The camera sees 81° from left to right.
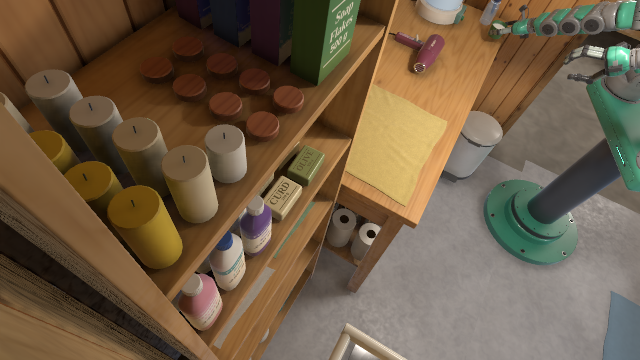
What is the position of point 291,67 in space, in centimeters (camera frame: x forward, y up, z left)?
(56.1, 16.9, 4.3)

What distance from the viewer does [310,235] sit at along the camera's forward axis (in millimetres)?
1126

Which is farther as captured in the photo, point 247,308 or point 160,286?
point 247,308

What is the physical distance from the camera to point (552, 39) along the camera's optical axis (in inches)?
70.04

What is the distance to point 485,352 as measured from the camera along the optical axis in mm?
1797

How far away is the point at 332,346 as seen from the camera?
1732 millimetres

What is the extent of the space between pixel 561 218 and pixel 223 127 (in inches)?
88.25

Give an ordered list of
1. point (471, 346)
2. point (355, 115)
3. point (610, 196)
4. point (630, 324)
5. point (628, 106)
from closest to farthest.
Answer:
1. point (355, 115)
2. point (628, 106)
3. point (471, 346)
4. point (630, 324)
5. point (610, 196)

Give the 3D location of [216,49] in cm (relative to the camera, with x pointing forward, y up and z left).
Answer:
(57.9, 20.2, 16.0)

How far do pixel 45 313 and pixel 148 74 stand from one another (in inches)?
14.46

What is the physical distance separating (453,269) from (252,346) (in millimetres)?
1209

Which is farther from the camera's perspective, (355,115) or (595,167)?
(595,167)

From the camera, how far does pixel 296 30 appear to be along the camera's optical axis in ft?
1.656

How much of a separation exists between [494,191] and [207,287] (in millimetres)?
2098

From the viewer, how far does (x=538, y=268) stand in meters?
2.070

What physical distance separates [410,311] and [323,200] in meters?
0.990

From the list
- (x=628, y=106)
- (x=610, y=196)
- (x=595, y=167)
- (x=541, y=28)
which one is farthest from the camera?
(x=610, y=196)

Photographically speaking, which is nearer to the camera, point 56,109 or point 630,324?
point 56,109

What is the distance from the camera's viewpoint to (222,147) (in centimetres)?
40.8

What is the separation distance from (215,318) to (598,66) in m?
3.744

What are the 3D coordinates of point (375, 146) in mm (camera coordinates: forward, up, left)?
(1283, 115, -190)

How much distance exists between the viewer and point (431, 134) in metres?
1.343

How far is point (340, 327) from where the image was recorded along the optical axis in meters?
1.781
